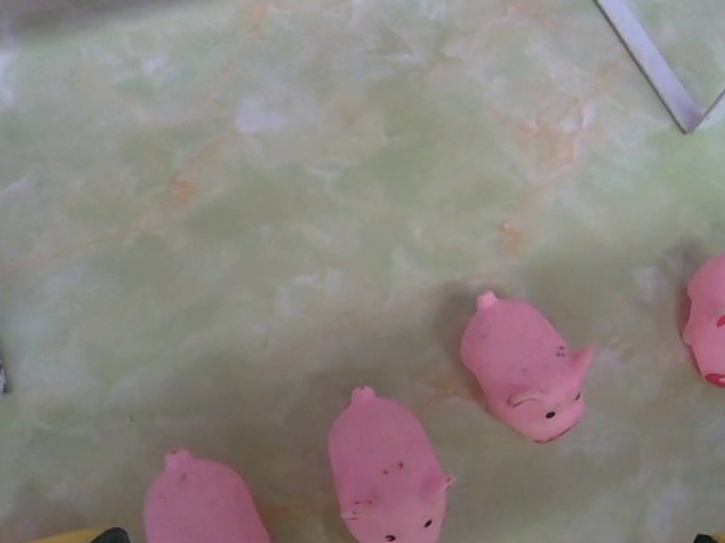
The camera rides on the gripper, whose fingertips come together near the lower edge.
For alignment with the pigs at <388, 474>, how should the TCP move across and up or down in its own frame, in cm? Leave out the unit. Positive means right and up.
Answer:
-0.6, -4.6
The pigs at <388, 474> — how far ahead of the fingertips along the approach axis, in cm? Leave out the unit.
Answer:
6.1
